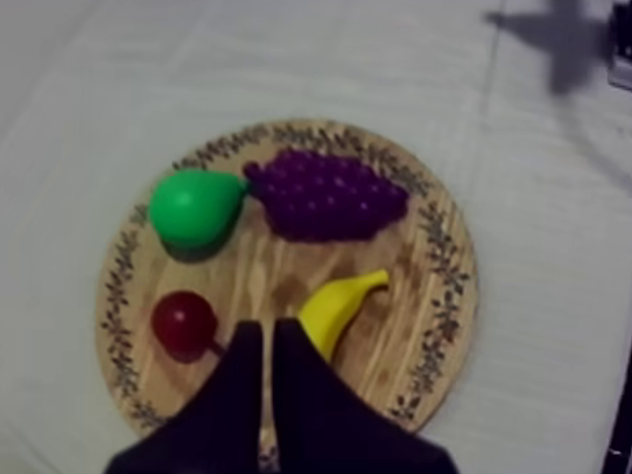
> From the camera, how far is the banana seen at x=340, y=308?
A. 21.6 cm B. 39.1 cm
B
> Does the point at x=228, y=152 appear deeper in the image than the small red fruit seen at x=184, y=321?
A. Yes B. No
A
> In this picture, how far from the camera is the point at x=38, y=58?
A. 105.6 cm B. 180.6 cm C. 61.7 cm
C
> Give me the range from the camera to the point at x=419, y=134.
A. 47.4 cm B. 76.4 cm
A
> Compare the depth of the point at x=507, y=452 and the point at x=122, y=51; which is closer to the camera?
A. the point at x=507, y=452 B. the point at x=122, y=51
A
